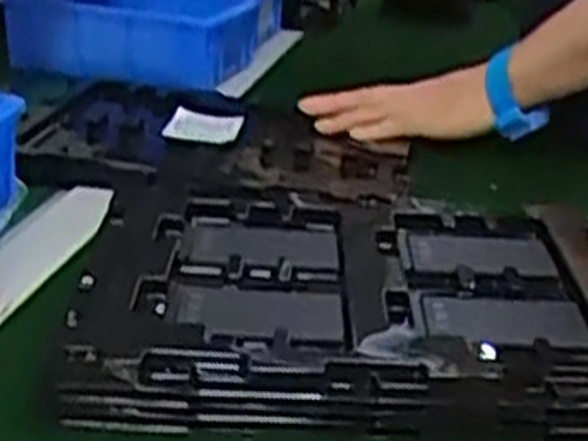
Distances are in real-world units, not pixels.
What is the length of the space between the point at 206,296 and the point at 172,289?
0.02 metres

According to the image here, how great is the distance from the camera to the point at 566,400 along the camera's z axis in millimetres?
469

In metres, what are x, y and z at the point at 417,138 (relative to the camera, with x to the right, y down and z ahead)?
(0.086, -0.057, 0.795)

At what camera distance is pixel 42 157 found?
2.406ft

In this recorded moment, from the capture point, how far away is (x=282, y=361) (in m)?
0.48

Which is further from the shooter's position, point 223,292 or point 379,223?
point 379,223

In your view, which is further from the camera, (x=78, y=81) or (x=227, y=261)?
(x=78, y=81)

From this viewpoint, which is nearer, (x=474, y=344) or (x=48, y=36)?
(x=474, y=344)

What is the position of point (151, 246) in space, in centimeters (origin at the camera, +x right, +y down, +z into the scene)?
(-7.1, 1.3, 57.4)

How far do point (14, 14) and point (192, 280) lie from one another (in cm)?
47.8

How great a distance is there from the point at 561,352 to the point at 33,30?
602 mm

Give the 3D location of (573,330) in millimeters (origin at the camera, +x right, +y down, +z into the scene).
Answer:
(128, 50, 516)

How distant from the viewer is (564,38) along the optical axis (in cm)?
79.3

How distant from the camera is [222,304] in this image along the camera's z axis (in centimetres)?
52.2

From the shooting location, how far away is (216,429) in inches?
18.46

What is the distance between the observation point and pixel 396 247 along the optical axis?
0.60 meters

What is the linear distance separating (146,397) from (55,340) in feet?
0.18

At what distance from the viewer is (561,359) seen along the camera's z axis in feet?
1.60

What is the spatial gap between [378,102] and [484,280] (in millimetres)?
295

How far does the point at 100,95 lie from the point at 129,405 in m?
0.48

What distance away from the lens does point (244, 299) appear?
0.53m

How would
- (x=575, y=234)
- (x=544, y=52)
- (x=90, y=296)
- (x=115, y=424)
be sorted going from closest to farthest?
1. (x=115, y=424)
2. (x=90, y=296)
3. (x=575, y=234)
4. (x=544, y=52)

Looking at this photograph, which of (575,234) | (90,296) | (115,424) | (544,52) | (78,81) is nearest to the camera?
(115,424)
